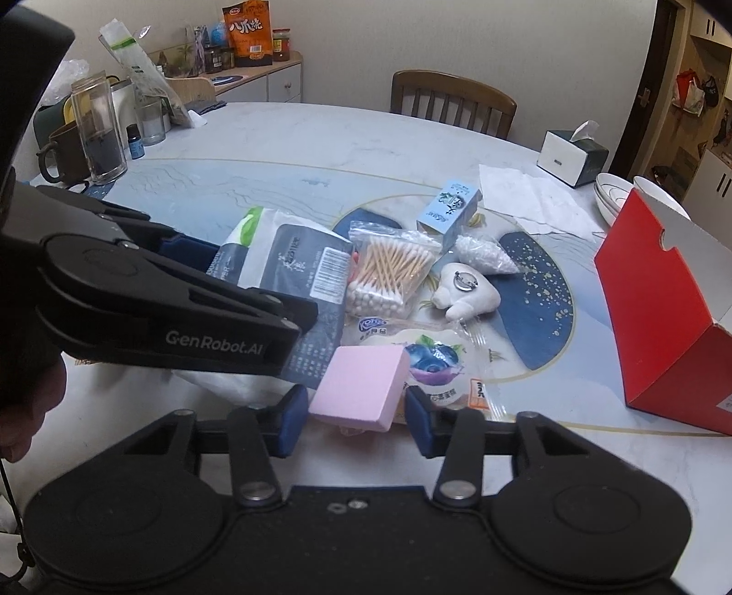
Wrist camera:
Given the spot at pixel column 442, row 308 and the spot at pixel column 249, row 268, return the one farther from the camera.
the spot at pixel column 442, row 308
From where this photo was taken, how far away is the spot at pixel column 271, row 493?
5.5 cm
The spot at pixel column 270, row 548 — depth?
4.2 cm
